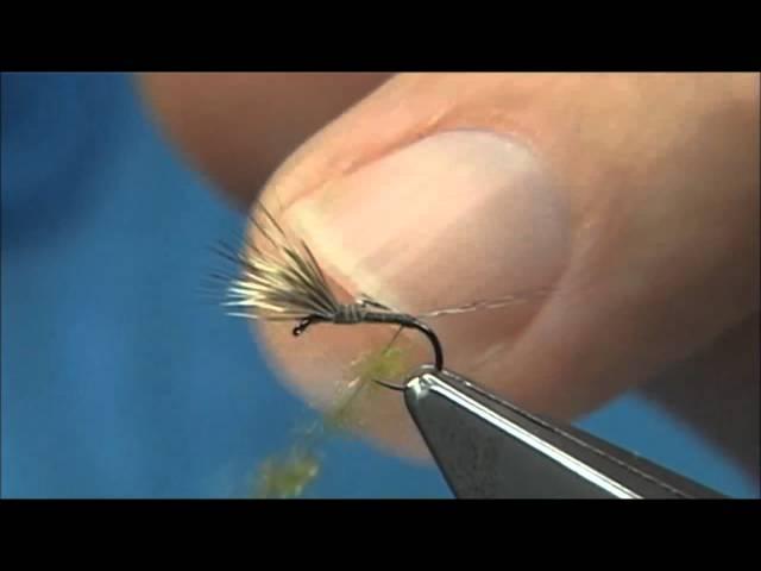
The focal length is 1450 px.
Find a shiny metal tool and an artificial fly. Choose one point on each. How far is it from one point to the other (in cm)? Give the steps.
Shiny metal tool: pixel (527, 450), depth ≈ 6.8 cm
Artificial fly: pixel (313, 293), depth ≈ 7.7 cm
Gap across the image ≈ 1.3 cm
Depth gap = 7.7 - 6.8 = 0.9 cm
Total distance = √(gap across the image² + depth gap²) = √(1.3² + 0.9²) = 1.6 cm
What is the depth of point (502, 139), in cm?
9.0
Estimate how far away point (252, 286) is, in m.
0.079
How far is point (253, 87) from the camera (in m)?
0.109
